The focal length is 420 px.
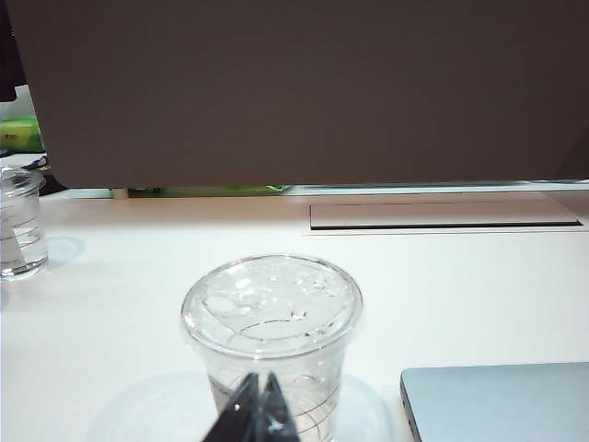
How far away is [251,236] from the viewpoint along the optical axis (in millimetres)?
560

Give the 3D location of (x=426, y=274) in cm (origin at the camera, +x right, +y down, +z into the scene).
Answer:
(13.8, 5.9, 46.6)

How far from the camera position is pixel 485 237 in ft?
1.798

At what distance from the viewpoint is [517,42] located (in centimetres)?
58.5

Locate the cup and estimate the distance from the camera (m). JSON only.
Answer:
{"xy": [271, 342], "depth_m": 0.188}

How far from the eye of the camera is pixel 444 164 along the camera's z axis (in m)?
0.668

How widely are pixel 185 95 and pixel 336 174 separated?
26.0 cm

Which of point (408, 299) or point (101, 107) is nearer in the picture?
point (408, 299)

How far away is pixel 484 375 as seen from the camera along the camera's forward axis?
0.302 meters

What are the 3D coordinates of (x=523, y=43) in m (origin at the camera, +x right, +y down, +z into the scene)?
(0.308, -0.249, 0.586)

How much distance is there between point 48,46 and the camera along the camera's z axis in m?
0.594

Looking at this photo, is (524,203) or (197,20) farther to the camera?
(524,203)

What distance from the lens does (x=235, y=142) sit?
2.149ft

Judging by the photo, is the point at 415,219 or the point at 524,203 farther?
the point at 524,203

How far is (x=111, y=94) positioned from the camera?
0.624 m

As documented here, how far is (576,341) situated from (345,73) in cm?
43.7

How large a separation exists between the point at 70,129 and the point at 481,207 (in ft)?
2.109

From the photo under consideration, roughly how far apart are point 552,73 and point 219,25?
478 mm
